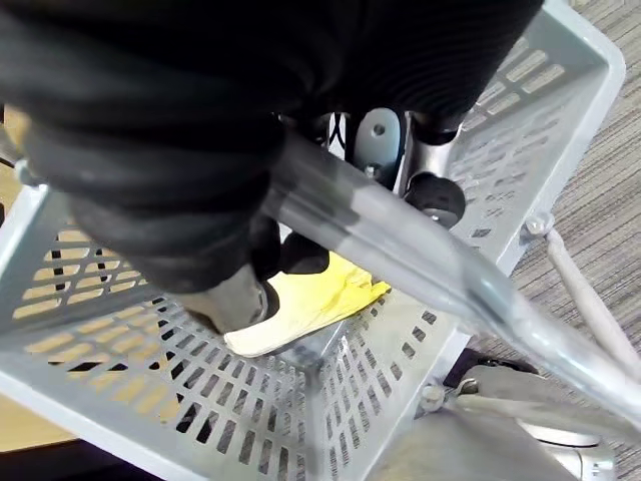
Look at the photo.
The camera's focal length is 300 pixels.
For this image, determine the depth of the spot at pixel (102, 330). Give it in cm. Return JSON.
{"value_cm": 24.2}
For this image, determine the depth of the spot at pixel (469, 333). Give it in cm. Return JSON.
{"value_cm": 18.9}
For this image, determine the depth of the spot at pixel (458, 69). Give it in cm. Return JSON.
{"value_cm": 6.7}
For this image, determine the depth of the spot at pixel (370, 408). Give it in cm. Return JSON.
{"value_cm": 23.3}
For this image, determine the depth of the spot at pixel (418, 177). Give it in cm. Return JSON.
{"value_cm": 11.4}
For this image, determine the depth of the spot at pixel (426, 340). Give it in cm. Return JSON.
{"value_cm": 20.8}
